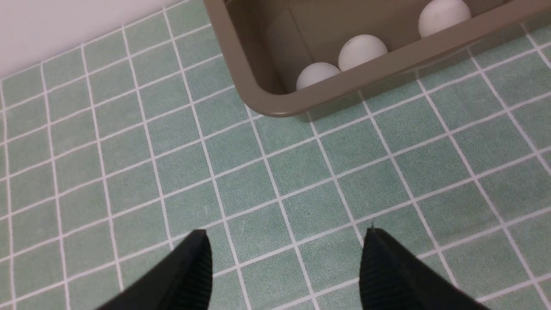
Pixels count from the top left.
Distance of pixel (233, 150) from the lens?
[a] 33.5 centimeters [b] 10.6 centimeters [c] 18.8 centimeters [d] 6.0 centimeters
a
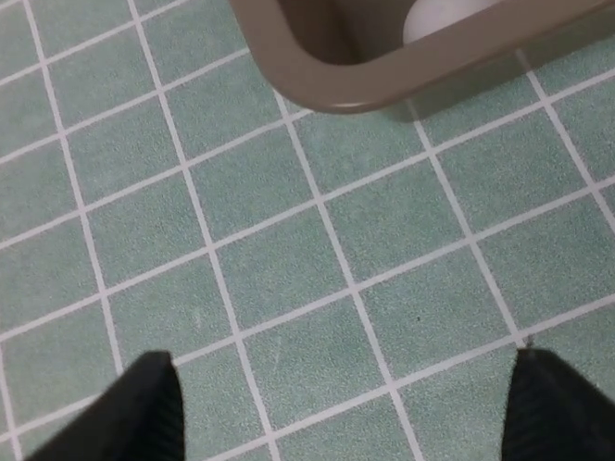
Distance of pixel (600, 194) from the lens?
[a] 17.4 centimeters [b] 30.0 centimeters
b
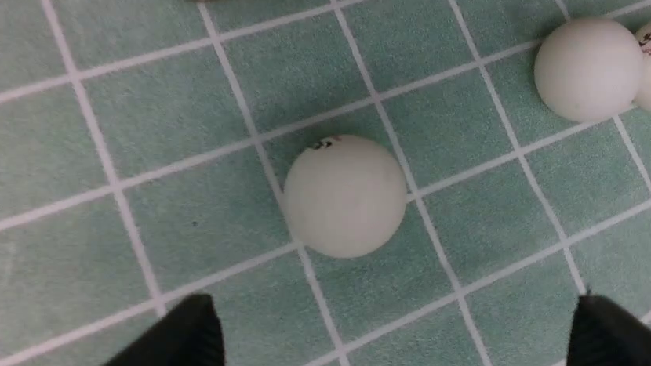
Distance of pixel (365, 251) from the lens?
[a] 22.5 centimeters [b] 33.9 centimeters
a
